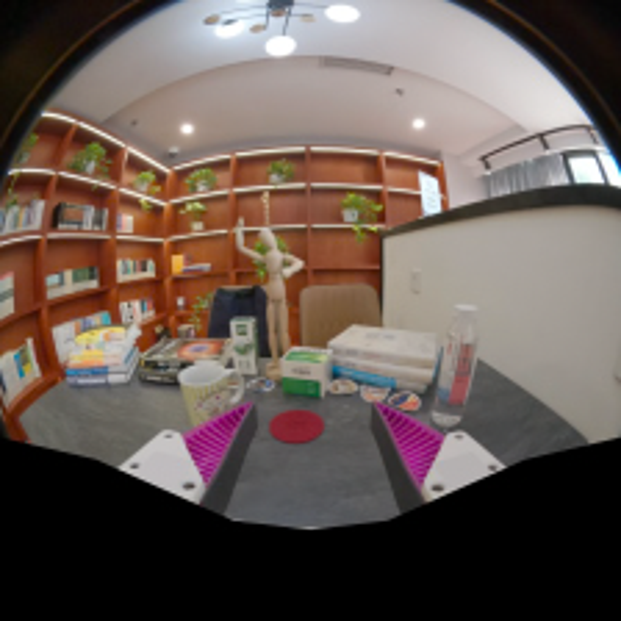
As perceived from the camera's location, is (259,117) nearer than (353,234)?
Yes

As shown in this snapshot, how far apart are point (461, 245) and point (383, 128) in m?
2.105

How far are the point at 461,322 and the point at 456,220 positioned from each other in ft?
1.583

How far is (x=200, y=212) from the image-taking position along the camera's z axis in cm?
226.6

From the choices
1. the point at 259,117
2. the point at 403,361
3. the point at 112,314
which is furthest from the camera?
the point at 259,117

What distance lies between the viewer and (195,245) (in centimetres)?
240.8

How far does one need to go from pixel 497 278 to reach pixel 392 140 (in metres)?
2.461

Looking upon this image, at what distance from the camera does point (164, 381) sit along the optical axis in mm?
462

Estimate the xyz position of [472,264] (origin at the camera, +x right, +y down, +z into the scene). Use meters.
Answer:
(0.442, -0.122, 0.552)

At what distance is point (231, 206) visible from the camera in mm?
2202

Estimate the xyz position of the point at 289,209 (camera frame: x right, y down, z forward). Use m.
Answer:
(-0.232, -1.036, 2.363)

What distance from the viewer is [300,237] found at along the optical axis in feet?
7.949

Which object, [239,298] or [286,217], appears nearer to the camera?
[239,298]

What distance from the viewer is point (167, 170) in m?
2.012

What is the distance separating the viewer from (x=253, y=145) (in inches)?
84.11

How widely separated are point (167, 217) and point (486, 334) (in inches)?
111.58

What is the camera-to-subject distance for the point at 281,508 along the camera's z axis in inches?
7.78

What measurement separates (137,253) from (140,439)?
2.381m

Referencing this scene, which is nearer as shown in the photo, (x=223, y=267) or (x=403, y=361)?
(x=403, y=361)

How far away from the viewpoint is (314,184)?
7.242ft

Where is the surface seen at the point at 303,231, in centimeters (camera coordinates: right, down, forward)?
(-8.8, -80.1, 241.5)

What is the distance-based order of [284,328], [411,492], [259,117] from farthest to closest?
[259,117], [284,328], [411,492]

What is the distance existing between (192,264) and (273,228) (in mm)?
976
